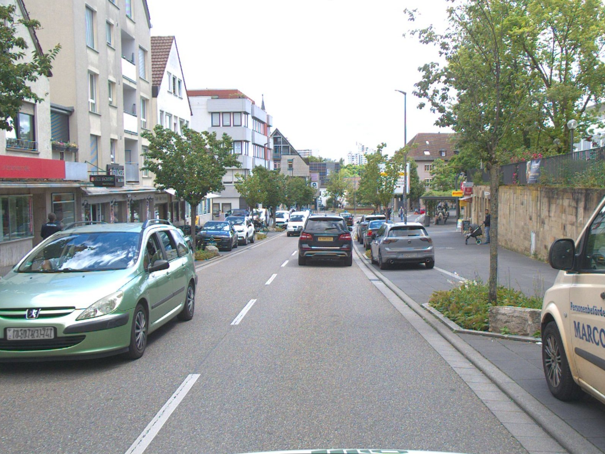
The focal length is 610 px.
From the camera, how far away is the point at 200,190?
1010 inches

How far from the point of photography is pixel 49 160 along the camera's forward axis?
2369 centimetres

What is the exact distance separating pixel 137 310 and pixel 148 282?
1.56 ft

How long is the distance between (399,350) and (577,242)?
3.17m

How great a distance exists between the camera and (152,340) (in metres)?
7.40

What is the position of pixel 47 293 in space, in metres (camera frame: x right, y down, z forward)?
(-2.87, 0.72, 6.99)

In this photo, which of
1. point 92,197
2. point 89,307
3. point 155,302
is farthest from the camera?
point 92,197

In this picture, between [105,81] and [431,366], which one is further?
[105,81]

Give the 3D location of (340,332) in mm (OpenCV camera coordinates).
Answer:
(537, 1408, 8564)

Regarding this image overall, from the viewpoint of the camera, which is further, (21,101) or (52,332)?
(21,101)

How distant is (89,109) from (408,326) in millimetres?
22805

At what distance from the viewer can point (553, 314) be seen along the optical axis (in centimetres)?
547

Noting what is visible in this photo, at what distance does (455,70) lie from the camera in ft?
35.5

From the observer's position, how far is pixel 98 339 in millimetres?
6783

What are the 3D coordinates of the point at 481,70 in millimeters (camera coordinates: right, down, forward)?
(3242, -2700, 10924)

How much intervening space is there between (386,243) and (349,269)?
5.04 ft

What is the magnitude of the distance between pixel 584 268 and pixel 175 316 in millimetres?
5642

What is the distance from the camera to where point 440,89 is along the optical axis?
10.4 m

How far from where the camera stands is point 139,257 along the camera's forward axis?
8363 mm

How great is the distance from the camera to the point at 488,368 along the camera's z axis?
6457 mm

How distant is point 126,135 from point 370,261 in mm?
16398

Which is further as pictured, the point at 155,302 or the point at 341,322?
the point at 341,322

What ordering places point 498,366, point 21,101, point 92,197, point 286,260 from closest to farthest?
point 498,366, point 21,101, point 286,260, point 92,197
